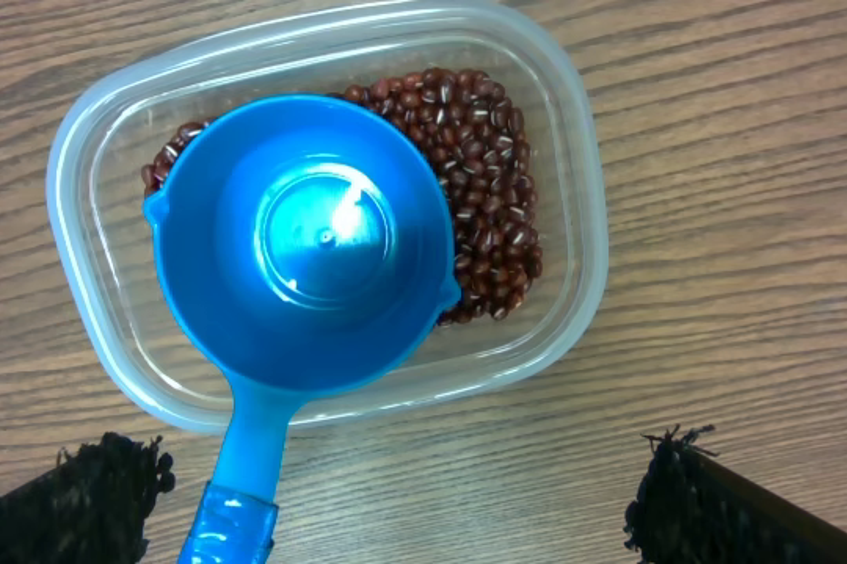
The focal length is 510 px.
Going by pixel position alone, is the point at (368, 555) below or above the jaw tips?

below

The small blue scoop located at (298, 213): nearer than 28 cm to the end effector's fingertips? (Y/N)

Y

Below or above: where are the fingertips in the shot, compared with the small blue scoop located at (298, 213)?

below

